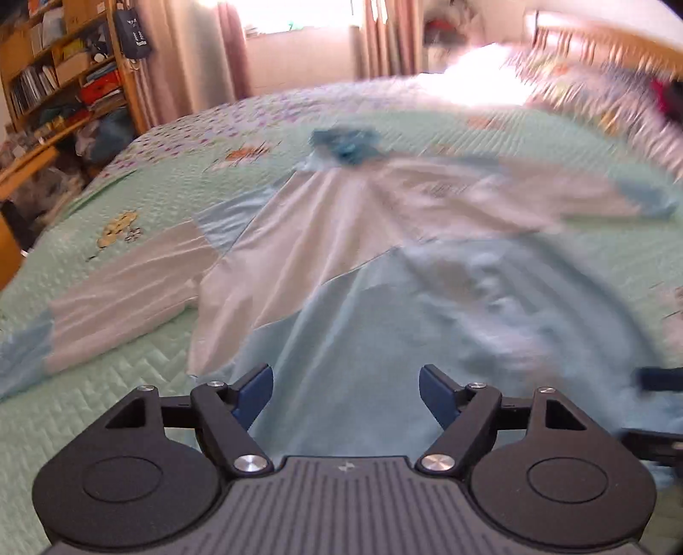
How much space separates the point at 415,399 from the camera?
194 millimetres

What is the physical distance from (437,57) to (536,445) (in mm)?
2588

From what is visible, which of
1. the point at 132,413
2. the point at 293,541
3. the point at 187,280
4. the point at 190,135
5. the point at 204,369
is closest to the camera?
the point at 293,541

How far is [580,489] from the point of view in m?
0.043

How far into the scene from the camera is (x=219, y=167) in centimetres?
50.1

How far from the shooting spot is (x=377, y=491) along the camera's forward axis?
2.09 inches

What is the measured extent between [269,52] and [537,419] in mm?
2370

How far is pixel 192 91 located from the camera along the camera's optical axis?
1587mm

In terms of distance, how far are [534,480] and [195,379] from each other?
0.227 meters

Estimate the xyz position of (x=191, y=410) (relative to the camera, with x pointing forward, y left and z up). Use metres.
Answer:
(0.089, 0.049, -0.036)

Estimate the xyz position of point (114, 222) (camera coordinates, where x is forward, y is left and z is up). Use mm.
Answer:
(381, 347, 111)

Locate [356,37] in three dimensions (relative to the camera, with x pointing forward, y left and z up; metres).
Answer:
(1.754, -0.077, 1.866)

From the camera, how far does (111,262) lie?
0.312 meters

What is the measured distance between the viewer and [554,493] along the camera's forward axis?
0.145 ft

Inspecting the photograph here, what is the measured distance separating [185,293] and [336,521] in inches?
10.95

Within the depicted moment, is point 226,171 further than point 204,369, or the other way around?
point 226,171

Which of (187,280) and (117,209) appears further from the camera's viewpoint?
(117,209)

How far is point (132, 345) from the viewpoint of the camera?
0.237 m

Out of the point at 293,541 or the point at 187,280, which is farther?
the point at 187,280

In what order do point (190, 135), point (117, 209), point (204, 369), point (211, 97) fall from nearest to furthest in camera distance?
1. point (204, 369)
2. point (117, 209)
3. point (190, 135)
4. point (211, 97)

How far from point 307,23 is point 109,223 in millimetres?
2142

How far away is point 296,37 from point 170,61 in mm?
862

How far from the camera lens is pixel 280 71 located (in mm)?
1773
